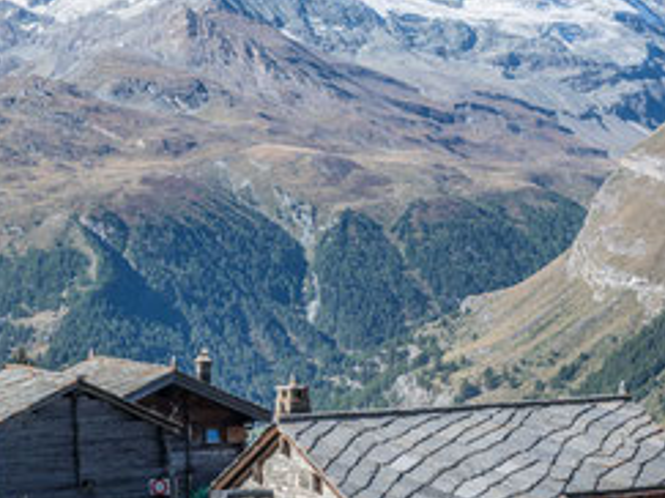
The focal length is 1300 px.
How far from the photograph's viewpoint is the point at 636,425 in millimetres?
39493

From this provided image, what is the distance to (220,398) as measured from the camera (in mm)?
47372

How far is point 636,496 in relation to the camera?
36.6 metres

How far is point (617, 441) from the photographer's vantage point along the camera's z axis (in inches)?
1511

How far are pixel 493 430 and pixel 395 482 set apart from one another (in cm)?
447

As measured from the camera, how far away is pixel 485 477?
35.4 m

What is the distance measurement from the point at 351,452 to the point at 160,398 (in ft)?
42.4

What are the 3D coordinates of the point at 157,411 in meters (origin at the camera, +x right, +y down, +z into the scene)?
(-6.21, 5.75, 46.09)

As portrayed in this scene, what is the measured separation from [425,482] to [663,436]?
8.84m

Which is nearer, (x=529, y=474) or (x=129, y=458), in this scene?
(x=529, y=474)

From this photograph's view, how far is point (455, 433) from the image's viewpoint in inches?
1470

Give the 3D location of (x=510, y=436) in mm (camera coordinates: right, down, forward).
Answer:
(5068, 5340, 37627)

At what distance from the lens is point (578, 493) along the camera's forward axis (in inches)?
1396

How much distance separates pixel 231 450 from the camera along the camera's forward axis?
47514mm

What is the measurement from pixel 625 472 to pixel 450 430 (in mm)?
4941

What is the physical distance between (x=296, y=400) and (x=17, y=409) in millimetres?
8681

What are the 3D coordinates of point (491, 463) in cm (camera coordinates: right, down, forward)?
(434, 588, 3616)

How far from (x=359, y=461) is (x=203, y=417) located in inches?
513

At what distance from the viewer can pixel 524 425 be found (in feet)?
126
